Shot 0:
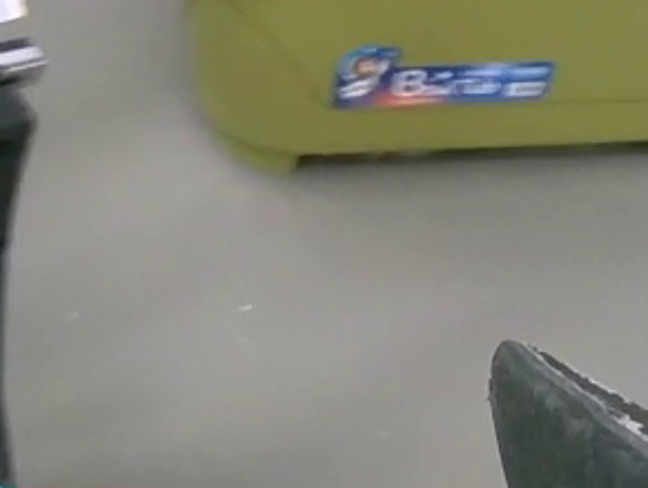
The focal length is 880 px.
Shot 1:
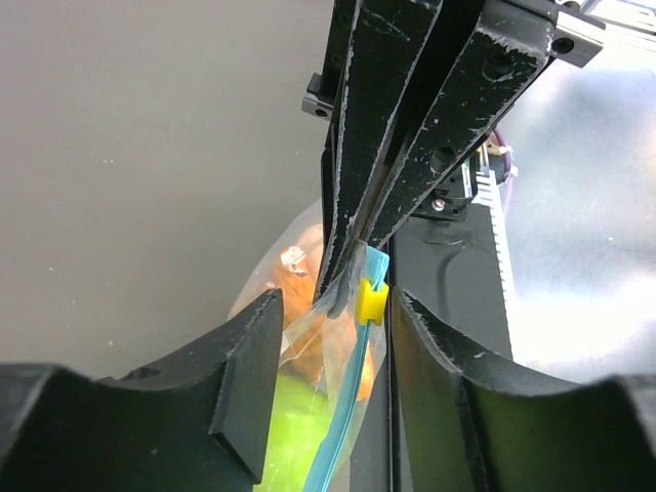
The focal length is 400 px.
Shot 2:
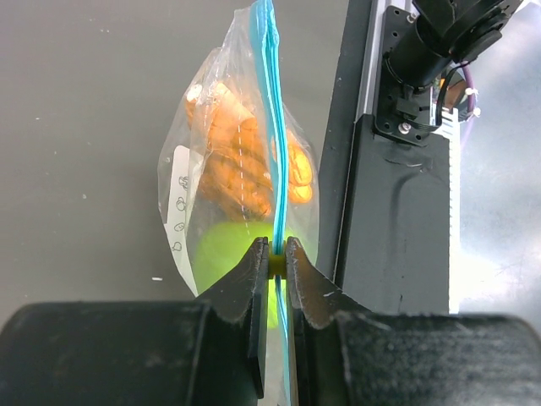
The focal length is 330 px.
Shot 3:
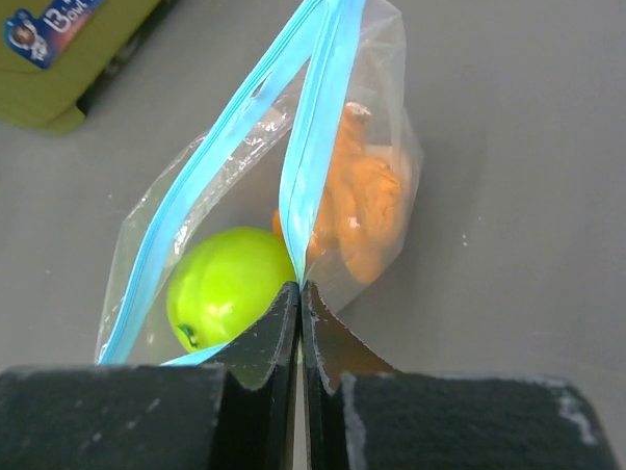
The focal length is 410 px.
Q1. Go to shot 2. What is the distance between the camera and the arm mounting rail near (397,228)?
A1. 335 mm

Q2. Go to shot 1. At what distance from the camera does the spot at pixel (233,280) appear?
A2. 349 mm

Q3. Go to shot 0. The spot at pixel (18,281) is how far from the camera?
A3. 469 mm

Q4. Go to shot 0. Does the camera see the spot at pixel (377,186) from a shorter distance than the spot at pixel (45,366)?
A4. nope

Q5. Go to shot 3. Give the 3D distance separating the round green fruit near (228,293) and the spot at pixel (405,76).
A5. 210 mm

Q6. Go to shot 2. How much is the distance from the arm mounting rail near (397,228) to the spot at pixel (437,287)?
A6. 69 mm

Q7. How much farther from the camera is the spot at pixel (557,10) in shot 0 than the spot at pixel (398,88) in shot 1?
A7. 325 mm

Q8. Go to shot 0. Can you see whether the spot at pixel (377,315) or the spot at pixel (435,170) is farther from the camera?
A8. the spot at pixel (435,170)

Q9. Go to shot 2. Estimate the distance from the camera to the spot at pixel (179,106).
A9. 305 mm

